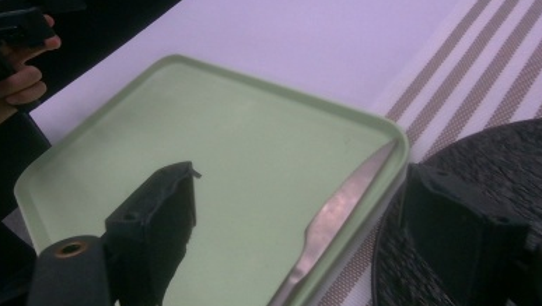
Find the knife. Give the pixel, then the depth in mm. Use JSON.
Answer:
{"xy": [338, 207], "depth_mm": 210}

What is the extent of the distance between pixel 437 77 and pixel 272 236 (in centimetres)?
19.6

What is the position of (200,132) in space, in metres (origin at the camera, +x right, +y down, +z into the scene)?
(-0.074, -0.022, 0.321)

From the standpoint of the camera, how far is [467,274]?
71 millimetres

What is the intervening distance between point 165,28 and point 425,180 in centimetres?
54.8

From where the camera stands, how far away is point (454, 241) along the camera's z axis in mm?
75

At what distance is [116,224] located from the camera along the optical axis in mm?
65

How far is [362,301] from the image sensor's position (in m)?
0.176

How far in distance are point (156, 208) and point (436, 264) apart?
75 mm

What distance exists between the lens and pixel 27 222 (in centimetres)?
30.6

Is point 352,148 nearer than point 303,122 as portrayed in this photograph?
Yes

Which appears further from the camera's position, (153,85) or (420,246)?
(153,85)

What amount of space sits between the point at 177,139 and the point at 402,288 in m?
0.255

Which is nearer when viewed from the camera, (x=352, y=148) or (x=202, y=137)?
(x=352, y=148)

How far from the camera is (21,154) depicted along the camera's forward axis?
1.291ft

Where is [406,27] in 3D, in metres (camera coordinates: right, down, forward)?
(0.142, -0.132, 0.320)

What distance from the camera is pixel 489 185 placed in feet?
0.580

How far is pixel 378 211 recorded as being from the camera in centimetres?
20.3
